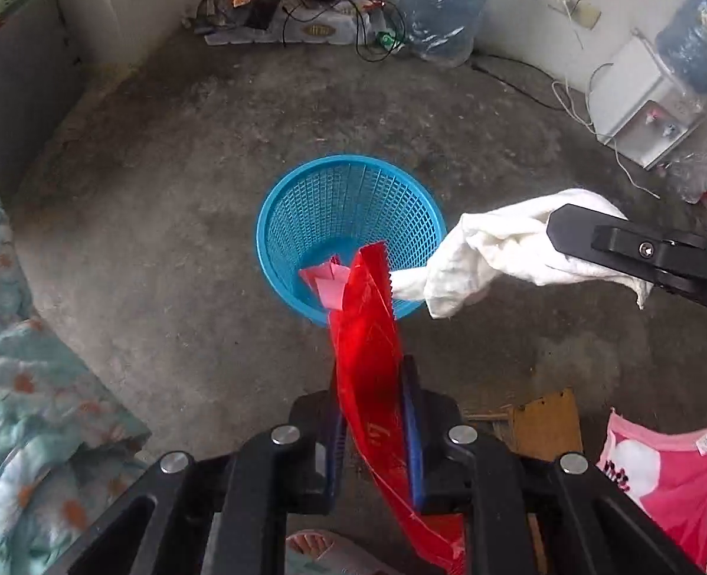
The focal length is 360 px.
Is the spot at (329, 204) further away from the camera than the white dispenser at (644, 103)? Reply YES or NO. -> NO
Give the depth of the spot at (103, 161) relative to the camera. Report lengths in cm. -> That's 71.6 centimeters.
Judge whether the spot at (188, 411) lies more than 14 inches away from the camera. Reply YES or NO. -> YES
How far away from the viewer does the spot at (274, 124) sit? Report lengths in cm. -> Its depth is about 79.0 centimeters.
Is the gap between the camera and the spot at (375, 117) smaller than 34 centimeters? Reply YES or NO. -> NO
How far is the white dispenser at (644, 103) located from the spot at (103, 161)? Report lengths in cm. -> Close to 152.6 centimeters.
